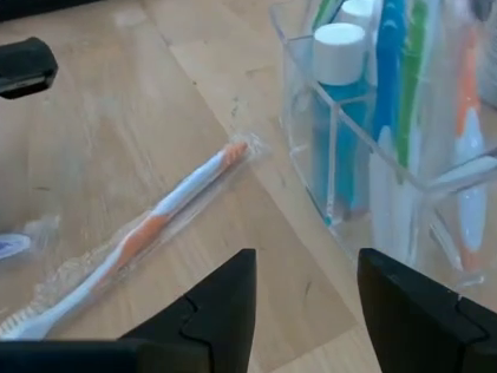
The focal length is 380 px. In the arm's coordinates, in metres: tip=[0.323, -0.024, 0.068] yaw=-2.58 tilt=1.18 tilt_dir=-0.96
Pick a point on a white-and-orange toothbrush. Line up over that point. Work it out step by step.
White-and-orange toothbrush: pixel (27, 326)
Where the gripper would land: (315, 371)
Gap right in the image ≈ -0.128 m
Gap up in the image ≈ 0.018 m
Image right, in the arm's axes = (cos(yaw), sin(yaw)) = (cos(-2.58), sin(-2.58)) = (-0.846, -0.533)
Image up, in the arm's axes = (-sin(yaw), cos(yaw)) = (0.533, -0.846)
Move = gap right · image right + gap up · image up = -0.128 · (-0.846, -0.533) + 0.018 · (0.533, -0.846) = (0.118, 0.053) m
New position = tip + move = (0.323, -0.024) + (0.118, 0.053) = (0.441, 0.029) m
Distance to move = √(0.118² + 0.053²) = 0.129 m
Already lined up (within 0.02 m)? 0.129 ≥ 0.02, so no
